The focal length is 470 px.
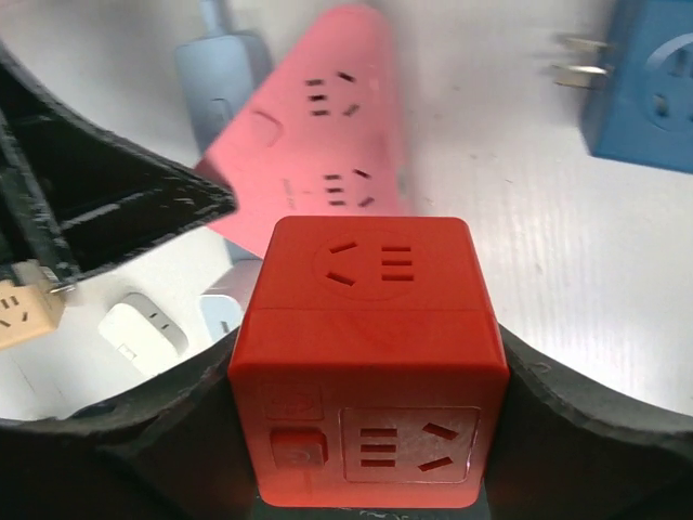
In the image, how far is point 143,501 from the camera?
0.208 ft

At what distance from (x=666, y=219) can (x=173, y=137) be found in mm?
286

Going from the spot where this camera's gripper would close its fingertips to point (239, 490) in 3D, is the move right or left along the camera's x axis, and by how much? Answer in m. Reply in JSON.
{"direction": "left", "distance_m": 0.032}

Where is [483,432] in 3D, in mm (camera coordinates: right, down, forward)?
(30, 38, 101)

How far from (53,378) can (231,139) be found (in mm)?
393

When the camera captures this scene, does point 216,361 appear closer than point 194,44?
Yes

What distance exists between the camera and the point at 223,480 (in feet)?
0.307

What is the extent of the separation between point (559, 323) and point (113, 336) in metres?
0.338

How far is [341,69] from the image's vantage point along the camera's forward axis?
208 mm

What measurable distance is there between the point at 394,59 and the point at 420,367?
0.188 metres

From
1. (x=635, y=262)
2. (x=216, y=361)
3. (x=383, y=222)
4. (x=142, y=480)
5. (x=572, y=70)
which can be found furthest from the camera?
(x=635, y=262)

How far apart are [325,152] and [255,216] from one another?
5.3 cm

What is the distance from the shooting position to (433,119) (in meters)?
0.242

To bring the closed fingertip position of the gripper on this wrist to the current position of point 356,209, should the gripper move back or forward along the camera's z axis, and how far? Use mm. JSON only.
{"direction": "forward", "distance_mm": 86}

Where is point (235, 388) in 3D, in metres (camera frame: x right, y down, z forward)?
(-0.023, 0.027, 0.098)

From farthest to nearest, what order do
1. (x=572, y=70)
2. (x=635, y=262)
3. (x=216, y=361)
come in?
1. (x=635, y=262)
2. (x=572, y=70)
3. (x=216, y=361)

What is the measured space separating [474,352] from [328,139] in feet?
0.504

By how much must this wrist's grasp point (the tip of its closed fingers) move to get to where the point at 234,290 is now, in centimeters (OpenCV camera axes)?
(-7.1, -0.2, 12.1)

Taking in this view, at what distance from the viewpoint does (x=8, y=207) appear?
0.178m

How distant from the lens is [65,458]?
0.048m

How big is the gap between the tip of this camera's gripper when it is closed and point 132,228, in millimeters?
122

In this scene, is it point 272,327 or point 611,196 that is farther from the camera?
point 611,196

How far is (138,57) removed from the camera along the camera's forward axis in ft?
0.939

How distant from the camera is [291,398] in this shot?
9.9 centimetres

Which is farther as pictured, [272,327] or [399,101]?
[399,101]

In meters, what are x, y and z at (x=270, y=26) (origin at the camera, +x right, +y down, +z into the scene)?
(-0.040, -0.123, 0.250)

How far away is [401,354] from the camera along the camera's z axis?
9.5cm
